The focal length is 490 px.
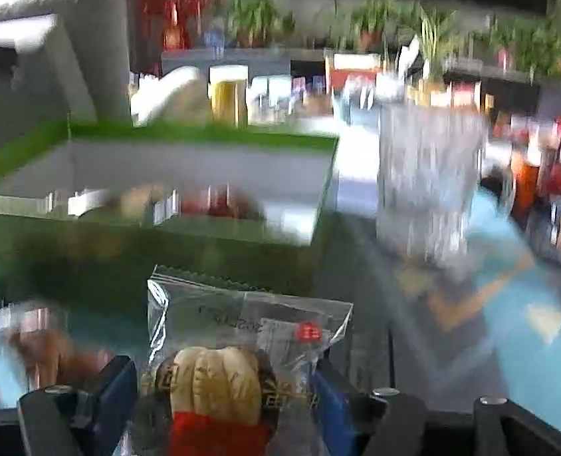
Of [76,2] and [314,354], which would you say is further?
[76,2]

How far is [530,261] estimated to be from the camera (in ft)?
1.17

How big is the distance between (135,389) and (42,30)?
612mm

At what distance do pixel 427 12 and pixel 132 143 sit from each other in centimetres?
237.8

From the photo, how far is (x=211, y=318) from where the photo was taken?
13.9 centimetres

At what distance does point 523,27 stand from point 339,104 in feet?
6.38

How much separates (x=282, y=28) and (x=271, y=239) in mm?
2398

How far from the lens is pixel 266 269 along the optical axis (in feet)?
0.82

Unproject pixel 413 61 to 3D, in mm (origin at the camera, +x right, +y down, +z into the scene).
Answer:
(388, -475, 1334)

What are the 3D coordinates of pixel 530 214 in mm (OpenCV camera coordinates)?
(503, -32, 904)

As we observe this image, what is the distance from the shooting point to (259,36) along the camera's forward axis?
2397 mm

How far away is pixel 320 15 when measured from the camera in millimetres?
2472

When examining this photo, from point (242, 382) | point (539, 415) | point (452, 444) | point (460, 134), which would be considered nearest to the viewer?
point (452, 444)

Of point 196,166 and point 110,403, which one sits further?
point 196,166

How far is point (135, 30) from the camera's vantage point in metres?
2.42

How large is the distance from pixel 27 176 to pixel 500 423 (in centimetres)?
43.0

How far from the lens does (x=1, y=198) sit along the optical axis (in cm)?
37.1

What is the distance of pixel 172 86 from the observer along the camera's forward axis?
1.04 metres

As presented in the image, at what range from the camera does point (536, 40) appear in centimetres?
226.6

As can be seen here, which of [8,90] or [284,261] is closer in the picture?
[284,261]

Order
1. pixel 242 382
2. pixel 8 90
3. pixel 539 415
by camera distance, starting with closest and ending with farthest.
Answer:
pixel 242 382 < pixel 539 415 < pixel 8 90

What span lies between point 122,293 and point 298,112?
3.081ft

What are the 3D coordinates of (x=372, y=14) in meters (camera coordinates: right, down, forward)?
(0.485, -1.069, 2.311)
